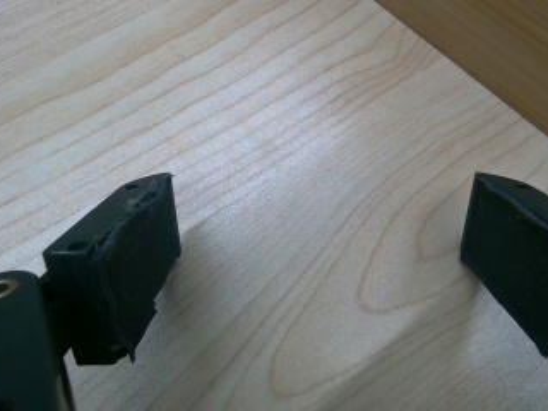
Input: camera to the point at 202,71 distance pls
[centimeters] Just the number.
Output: 12.9
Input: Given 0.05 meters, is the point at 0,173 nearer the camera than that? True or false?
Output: False.
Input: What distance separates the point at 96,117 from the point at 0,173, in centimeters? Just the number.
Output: 3.2
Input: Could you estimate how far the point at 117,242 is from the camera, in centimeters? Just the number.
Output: 6.8
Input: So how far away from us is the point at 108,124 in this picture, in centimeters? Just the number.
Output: 12.1
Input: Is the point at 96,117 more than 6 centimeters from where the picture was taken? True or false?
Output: True.
